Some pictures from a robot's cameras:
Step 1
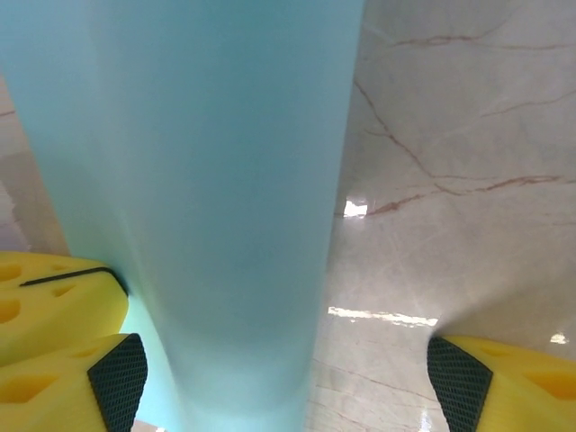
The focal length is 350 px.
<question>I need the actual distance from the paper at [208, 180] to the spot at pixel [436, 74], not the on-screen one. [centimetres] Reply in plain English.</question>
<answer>Looks like 4.7 centimetres.</answer>
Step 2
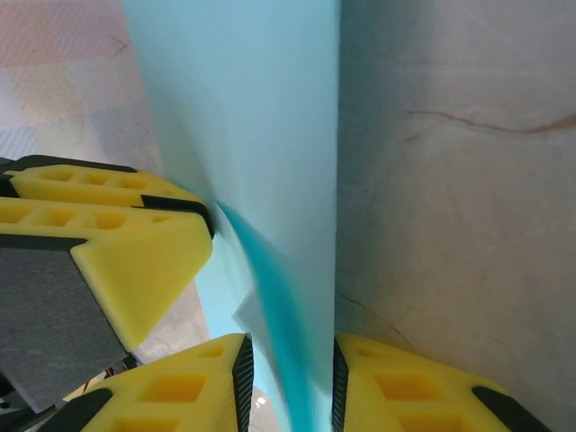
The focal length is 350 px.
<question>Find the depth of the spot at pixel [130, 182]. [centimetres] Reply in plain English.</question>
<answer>The spot at pixel [130, 182] sits about 12.8 centimetres away.</answer>
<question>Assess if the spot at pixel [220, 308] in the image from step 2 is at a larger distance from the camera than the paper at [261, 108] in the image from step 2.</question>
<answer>yep</answer>
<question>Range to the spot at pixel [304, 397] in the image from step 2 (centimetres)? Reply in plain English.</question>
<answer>Around 10.3 centimetres.</answer>
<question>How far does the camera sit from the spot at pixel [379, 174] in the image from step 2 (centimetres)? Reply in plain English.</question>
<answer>Roughly 7.0 centimetres from the viewpoint.</answer>
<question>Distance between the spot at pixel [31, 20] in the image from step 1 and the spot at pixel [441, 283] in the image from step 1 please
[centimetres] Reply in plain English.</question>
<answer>My estimate is 10.4 centimetres.</answer>
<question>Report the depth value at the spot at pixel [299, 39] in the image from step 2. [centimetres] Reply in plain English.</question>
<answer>It's about 6.5 centimetres away.</answer>
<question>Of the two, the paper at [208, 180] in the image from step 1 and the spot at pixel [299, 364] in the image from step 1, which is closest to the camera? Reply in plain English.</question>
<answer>The paper at [208, 180] in the image from step 1 is nearer.</answer>
